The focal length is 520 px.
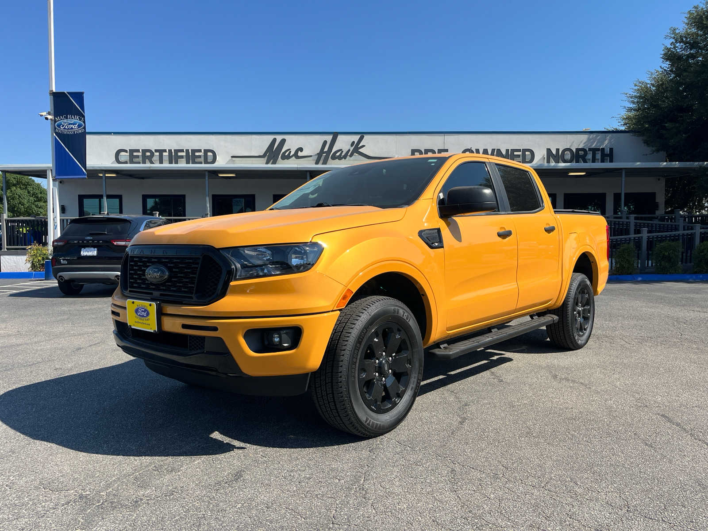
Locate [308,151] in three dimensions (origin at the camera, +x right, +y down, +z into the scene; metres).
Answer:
(-1.68, -4.16, 18.94)

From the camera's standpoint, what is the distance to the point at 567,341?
542 cm

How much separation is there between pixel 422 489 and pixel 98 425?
7.24 feet

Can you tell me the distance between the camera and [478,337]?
4.16 metres

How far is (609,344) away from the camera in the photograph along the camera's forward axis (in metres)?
5.80

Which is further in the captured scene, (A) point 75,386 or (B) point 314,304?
(A) point 75,386

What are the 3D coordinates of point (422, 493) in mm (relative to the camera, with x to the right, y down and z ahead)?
(332, 1105, 2510)

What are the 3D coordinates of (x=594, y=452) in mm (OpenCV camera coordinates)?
(1375, 1071, 2963)

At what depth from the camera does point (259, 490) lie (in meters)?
2.55

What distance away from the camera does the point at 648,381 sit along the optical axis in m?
4.39

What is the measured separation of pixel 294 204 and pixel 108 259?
22.0 ft

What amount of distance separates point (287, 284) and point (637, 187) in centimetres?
2179

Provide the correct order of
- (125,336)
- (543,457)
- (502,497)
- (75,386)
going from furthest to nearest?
(75,386), (125,336), (543,457), (502,497)

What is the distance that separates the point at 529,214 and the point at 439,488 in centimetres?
300

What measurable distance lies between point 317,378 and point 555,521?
1.38 m

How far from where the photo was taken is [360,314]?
119 inches

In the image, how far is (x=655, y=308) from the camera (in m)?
8.32

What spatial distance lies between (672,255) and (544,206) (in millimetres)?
10998

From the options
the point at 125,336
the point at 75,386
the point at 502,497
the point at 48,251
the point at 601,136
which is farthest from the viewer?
the point at 601,136

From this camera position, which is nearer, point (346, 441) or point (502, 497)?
point (502, 497)

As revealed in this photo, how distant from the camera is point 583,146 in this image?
1881 centimetres

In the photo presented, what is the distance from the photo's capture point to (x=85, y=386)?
4.29 metres

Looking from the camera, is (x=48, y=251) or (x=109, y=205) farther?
(x=109, y=205)
